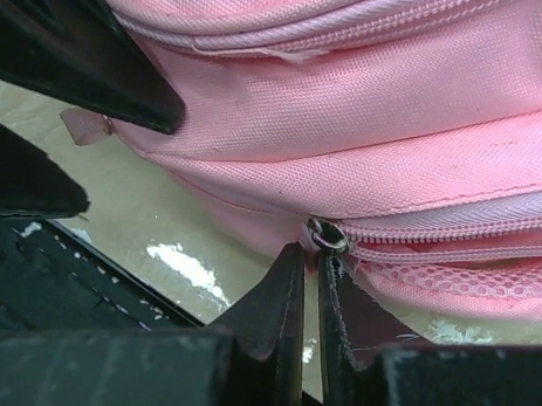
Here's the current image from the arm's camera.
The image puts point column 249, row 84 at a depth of 124 millimetres.
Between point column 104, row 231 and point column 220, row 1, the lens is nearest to point column 220, row 1.
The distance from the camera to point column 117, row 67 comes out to 113 millimetres.
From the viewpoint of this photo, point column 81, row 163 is 239 millimetres away.
